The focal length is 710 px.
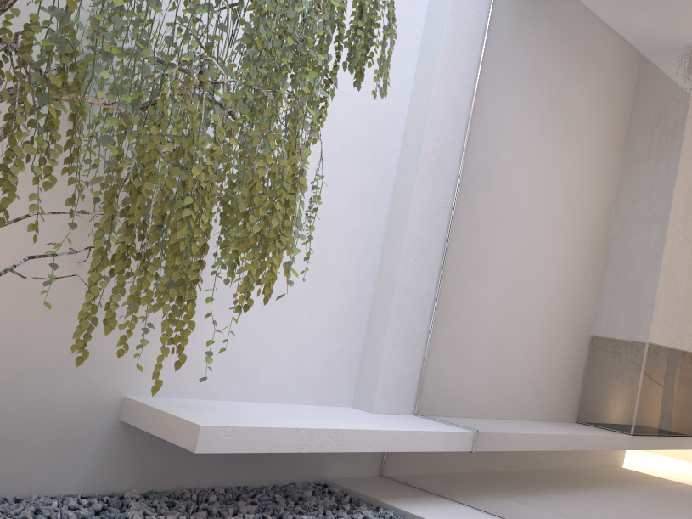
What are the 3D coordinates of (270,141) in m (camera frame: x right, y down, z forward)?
(-0.17, -0.28, 1.85)

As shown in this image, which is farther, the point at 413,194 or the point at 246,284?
the point at 413,194

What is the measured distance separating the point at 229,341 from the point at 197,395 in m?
0.28

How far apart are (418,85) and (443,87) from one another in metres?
0.15

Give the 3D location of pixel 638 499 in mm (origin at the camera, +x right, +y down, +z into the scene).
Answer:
(1229, 1024, 2787)

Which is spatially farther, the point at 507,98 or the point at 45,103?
the point at 507,98

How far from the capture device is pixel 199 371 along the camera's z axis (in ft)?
11.6

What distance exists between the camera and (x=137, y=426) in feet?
10.5

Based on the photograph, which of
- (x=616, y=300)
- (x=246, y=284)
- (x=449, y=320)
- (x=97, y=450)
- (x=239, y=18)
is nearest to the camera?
(x=246, y=284)

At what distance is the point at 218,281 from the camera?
3582mm

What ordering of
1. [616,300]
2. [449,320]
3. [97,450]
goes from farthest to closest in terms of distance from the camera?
1. [449,320]
2. [97,450]
3. [616,300]

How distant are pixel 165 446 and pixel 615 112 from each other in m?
2.56

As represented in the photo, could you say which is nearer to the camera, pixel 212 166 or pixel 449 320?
pixel 212 166

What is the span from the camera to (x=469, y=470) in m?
3.61

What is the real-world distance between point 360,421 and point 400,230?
1097mm

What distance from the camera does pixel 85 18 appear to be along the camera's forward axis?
10.7ft

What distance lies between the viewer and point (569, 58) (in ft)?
12.0

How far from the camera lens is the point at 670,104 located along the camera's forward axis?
3095mm

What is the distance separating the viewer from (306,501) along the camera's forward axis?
3525 mm

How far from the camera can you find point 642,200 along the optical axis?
3.11 meters

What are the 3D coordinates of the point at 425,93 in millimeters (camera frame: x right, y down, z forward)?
(420, -917, 4076)

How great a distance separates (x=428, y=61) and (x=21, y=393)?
8.16 ft

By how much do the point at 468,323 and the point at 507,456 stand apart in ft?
2.54
